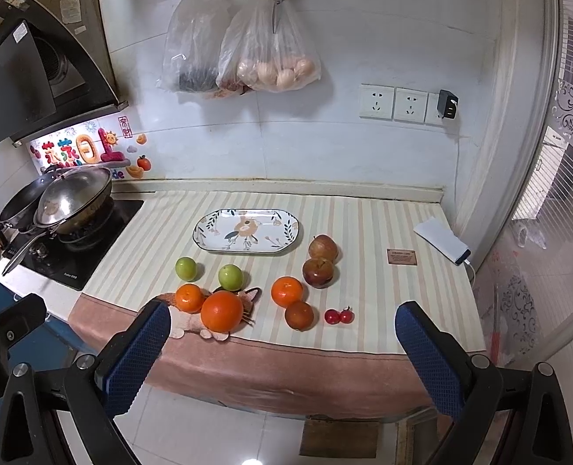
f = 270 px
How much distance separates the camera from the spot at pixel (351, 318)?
50.3 cm
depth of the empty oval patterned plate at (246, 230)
71.1 cm
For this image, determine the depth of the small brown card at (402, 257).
61.5 cm
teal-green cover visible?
No
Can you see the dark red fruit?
Yes
